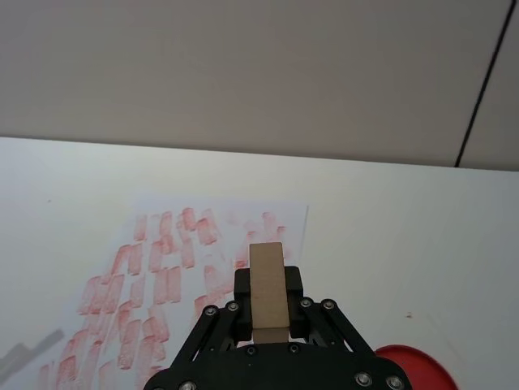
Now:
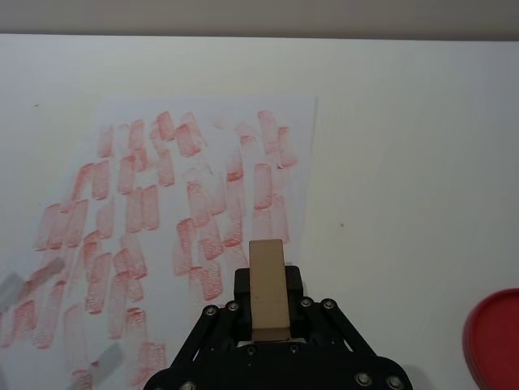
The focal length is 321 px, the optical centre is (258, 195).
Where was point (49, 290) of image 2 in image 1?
[89, 348]
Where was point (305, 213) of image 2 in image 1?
hidden
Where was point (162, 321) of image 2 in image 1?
hidden
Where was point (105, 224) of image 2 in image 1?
[136, 296]
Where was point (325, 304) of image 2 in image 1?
on the gripper
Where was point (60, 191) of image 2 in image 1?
[101, 266]
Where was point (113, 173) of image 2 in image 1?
[145, 254]
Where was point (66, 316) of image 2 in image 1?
[102, 370]
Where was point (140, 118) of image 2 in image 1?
[169, 210]
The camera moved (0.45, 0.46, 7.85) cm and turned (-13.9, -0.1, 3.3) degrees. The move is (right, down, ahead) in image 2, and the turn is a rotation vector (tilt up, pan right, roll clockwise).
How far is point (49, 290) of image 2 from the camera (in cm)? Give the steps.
Match in image 1: (89, 348)
Lens distortion: small
Without the rotation = (89, 348) rotated by (13.9, 0.1, -3.3) degrees = (110, 269)
Disparity in x = 110 − 49 = 61 px
Pixels from centre = 110 − 258 = -148 px
Depth = (focal length × move right − pixels from centre × move ahead) ÷ disparity = (321 × 0.45 − (-148) × 7.85) ÷ 61 = (144.45 − (-1161.8)) ÷ 61 = 1306.25 ÷ 61 = 21.4 cm
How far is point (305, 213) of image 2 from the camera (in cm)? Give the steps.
Match in image 1: hidden, so can't triangulate
Depth by eye ≈ 22.5 cm
